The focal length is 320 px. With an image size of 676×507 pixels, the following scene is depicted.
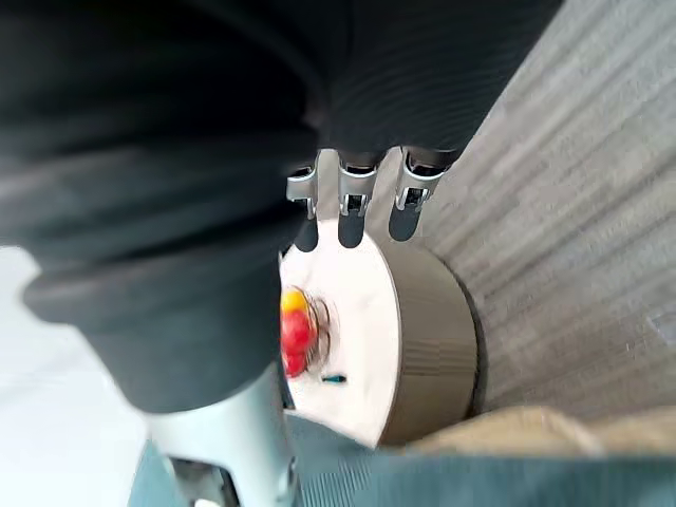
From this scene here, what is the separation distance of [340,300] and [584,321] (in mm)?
416

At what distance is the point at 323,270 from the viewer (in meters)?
0.737

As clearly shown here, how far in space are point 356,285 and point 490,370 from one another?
31.7 centimetres

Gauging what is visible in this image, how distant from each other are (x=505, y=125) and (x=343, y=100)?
78.2 centimetres

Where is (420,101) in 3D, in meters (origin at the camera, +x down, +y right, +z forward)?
(-0.037, 0.021, 0.071)

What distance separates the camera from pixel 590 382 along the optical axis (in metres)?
0.499

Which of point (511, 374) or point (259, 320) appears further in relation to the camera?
point (511, 374)

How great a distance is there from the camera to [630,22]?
1.680 feet

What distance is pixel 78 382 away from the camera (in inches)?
32.73

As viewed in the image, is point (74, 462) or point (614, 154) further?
point (74, 462)

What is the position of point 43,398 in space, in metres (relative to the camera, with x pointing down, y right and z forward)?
(0.319, -0.698, 0.775)

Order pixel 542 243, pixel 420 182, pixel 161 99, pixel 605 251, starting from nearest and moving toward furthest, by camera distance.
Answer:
pixel 161 99 < pixel 420 182 < pixel 605 251 < pixel 542 243

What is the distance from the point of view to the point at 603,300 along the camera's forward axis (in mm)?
501

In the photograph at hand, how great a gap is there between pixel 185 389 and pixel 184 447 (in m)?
0.014

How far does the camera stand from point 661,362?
17.08 inches

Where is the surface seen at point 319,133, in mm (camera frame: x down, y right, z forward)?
(-27, -2, 64)

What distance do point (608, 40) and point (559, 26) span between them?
118 mm

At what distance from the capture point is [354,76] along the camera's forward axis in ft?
0.202

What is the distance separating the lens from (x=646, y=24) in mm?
490

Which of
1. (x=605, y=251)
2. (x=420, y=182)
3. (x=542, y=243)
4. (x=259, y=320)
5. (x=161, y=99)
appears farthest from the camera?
(x=542, y=243)

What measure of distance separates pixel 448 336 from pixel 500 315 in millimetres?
120

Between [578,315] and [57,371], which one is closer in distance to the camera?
[578,315]

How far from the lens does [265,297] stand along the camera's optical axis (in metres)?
0.065
